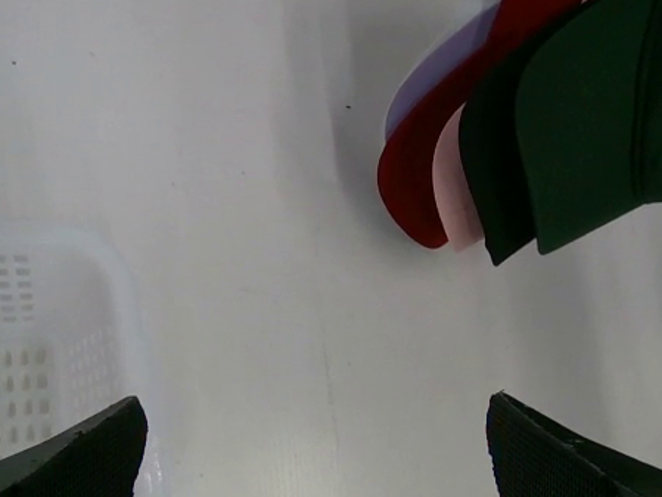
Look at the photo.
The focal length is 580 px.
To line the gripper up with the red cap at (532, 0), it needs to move 14 centimetres right.
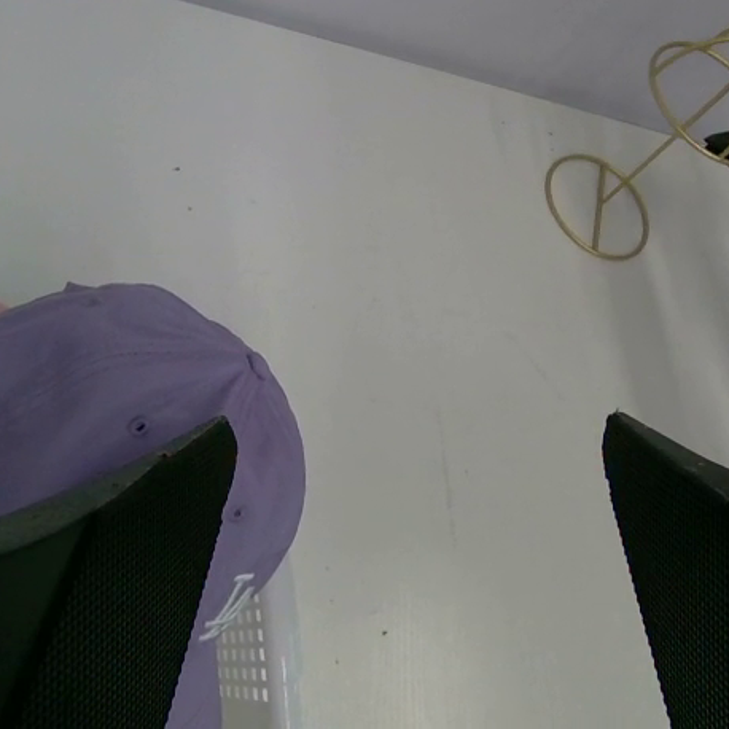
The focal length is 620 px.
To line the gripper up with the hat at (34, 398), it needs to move 14 centimetres left.
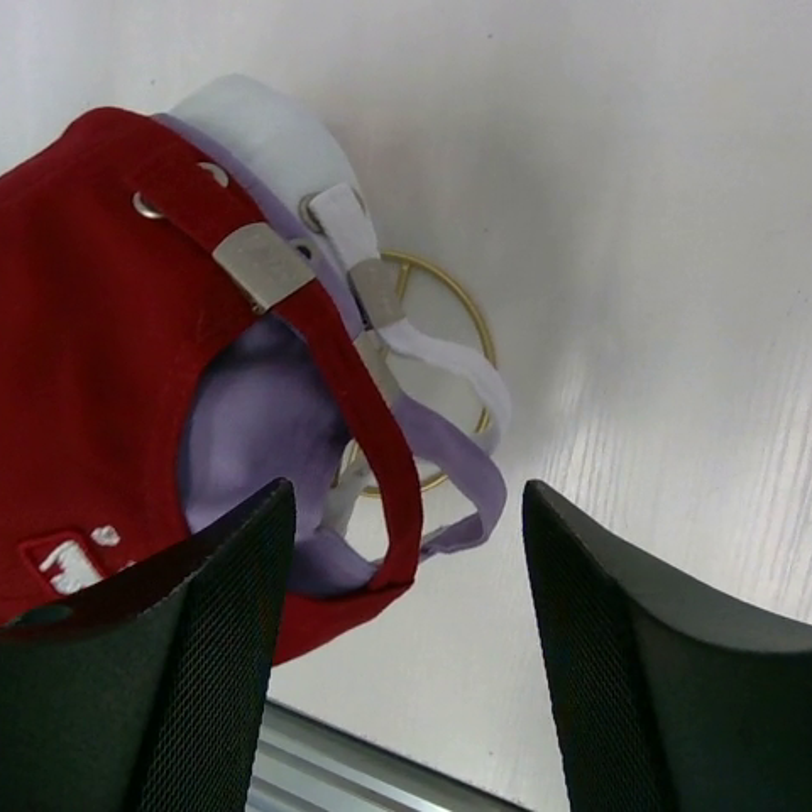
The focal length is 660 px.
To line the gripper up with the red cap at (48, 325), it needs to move 8 centimetres left.
